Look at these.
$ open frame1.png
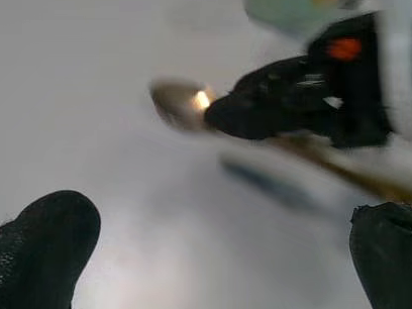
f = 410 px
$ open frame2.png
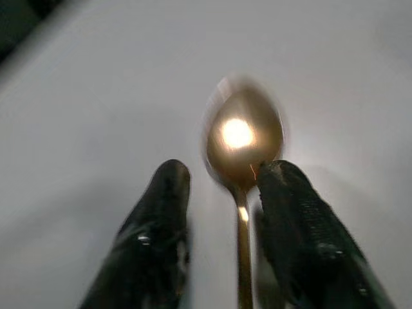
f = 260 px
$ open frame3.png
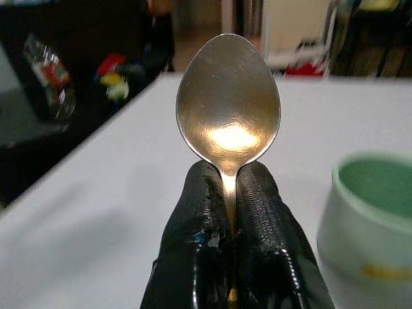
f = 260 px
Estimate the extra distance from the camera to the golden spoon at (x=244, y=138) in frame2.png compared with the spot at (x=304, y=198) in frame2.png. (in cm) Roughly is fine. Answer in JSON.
{"estimate_cm": 5}
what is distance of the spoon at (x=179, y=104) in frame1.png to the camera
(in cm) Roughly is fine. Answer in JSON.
{"estimate_cm": 27}
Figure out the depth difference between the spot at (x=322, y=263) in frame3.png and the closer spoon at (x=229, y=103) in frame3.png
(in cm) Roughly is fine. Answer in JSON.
{"estimate_cm": 11}
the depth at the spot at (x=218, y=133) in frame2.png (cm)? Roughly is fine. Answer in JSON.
{"estimate_cm": 13}
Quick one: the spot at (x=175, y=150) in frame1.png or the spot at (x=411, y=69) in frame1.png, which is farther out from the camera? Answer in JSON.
{"estimate": "spot at (x=175, y=150) in frame1.png"}
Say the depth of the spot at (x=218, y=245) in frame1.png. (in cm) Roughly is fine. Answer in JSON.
{"estimate_cm": 22}
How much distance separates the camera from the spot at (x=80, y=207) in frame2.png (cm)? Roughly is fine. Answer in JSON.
{"estimate_cm": 12}
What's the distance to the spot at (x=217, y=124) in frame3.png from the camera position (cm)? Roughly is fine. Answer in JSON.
{"estimate_cm": 11}
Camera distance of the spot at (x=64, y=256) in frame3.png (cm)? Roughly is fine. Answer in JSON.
{"estimate_cm": 25}
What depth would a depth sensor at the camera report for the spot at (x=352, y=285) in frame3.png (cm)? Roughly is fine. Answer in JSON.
{"estimate_cm": 20}
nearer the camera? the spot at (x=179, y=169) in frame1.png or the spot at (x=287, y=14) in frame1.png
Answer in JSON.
{"estimate": "spot at (x=179, y=169) in frame1.png"}
